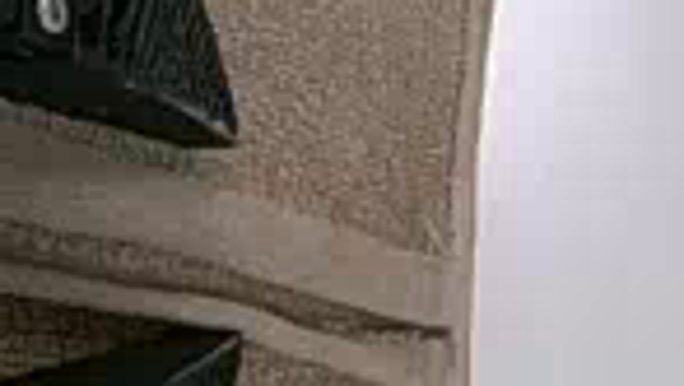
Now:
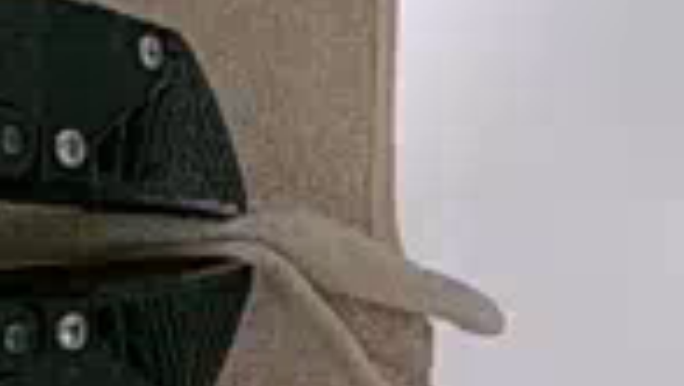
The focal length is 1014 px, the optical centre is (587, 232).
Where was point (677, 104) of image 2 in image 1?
out of view
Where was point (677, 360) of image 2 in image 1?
out of view
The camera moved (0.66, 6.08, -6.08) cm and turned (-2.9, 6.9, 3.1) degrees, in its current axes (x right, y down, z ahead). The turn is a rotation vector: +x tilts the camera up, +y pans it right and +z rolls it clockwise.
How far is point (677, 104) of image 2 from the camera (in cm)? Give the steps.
Match in image 1: out of view, so can't triangulate
Depth ≈ 46.3 cm
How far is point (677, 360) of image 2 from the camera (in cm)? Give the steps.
Match in image 1: out of view, so can't triangulate
Depth ≈ 41.8 cm
